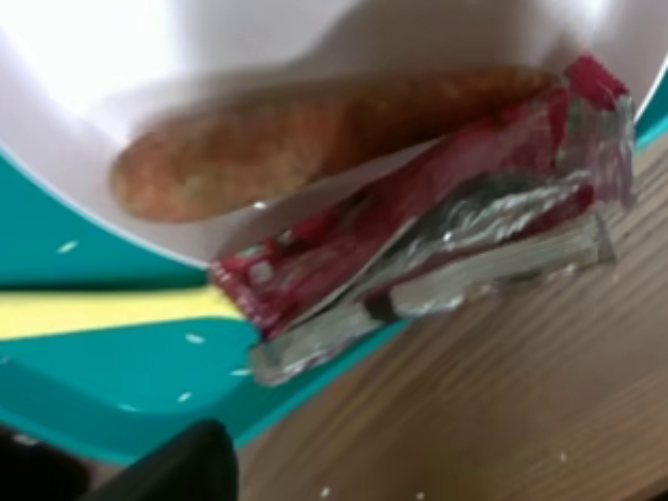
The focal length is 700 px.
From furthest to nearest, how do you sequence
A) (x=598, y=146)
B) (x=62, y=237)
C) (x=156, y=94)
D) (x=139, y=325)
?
(x=139, y=325) → (x=62, y=237) → (x=156, y=94) → (x=598, y=146)

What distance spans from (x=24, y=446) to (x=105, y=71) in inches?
7.54

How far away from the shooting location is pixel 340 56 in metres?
0.190

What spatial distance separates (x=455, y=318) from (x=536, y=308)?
3.1 centimetres

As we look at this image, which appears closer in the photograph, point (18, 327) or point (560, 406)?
point (18, 327)

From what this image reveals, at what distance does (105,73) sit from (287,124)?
50 millimetres

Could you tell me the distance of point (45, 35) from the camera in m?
0.186

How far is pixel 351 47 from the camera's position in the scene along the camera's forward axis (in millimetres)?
188

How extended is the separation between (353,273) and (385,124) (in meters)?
0.040

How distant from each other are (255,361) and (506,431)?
0.477ft

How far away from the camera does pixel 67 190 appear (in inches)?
8.00

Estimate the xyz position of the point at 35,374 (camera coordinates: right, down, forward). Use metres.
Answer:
(-0.110, 0.046, 0.287)

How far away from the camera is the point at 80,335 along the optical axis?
273 mm

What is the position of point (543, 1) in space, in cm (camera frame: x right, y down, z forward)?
(5.5, -6.6, 17.4)

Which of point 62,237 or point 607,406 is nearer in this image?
point 62,237

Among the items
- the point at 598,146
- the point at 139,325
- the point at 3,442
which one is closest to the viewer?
the point at 598,146

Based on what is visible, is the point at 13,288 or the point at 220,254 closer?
the point at 220,254

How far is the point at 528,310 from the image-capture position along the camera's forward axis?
25.6 cm

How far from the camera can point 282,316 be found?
19.7cm

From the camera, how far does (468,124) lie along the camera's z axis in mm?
176

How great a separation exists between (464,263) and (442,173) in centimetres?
2.6

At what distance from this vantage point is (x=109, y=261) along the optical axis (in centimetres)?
24.7

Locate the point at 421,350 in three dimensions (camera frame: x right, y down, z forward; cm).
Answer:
(3.5, 3.9, 27.4)
